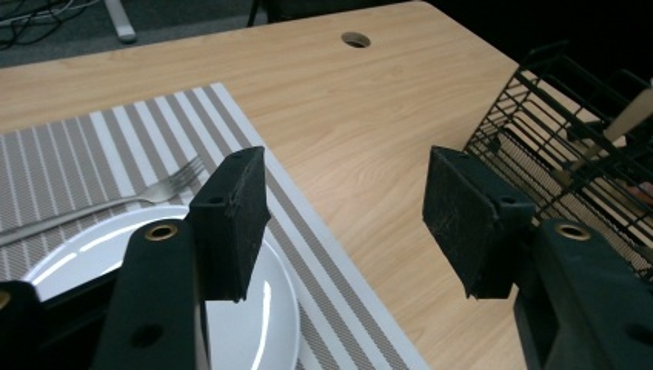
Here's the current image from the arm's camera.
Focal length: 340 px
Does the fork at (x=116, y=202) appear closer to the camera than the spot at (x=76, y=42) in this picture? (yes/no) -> yes
